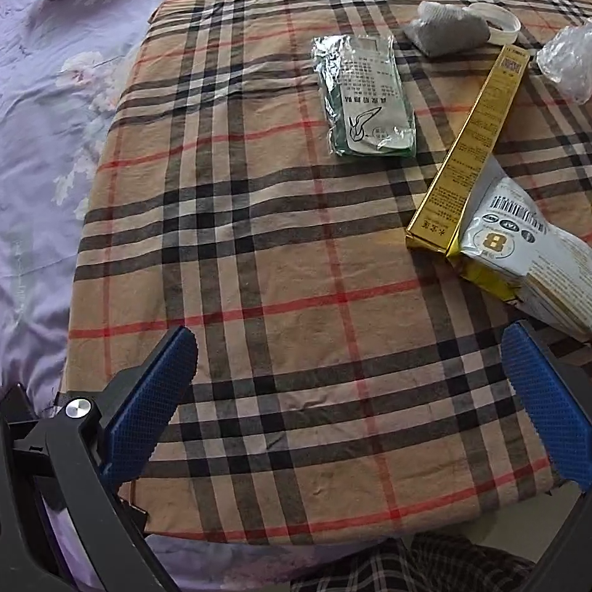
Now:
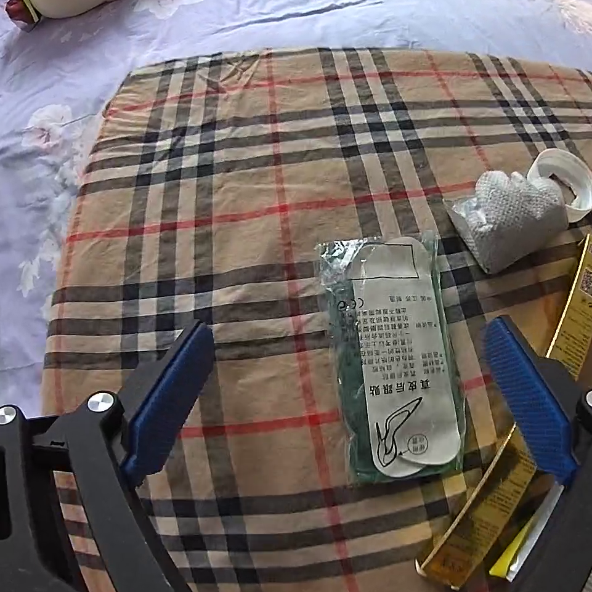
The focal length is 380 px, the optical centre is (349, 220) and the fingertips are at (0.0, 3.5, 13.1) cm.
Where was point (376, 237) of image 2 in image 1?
[349, 36]
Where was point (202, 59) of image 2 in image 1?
out of view
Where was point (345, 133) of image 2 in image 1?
out of view
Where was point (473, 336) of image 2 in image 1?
[422, 89]
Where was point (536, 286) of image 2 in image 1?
[469, 71]
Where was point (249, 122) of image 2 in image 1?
out of view
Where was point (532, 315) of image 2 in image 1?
[466, 85]
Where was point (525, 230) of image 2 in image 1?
[451, 26]
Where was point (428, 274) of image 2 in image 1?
[386, 54]
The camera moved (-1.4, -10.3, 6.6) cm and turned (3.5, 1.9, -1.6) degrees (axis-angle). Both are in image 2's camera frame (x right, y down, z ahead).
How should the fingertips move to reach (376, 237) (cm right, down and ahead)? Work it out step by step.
Match in image 1: (349, 36)
Lens distortion: too large to triangulate
Depth by eye ≈ 15.4 cm
Right of the camera = (x - centre x) × depth / focal length = (376 - 349) × 15.4 / 380 = 1.1 cm
Down from the camera = (y - centre y) × depth / focal length = (237 - 220) × 15.4 / 380 = 0.7 cm
From the fingertips = (right, down, depth) - fingertips = (1.1, 0.7, 15.4) - (0.0, 3.5, 13.1) = (1.1, -2.8, 2.3) cm
Between the fingers? no
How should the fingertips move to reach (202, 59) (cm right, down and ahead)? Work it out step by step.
Match in image 1: out of view, so can't triangulate
Depth by eye ≈ 21.3 cm
Right of the camera ≈ -9.4 cm
Down from the camera ≈ -10.2 cm
From the fingertips = (right, down, depth) - fingertips = (-9.4, -10.2, 21.3) - (0.0, 3.5, 13.1) = (-9.4, -13.7, 8.2) cm
Between the fingers? no
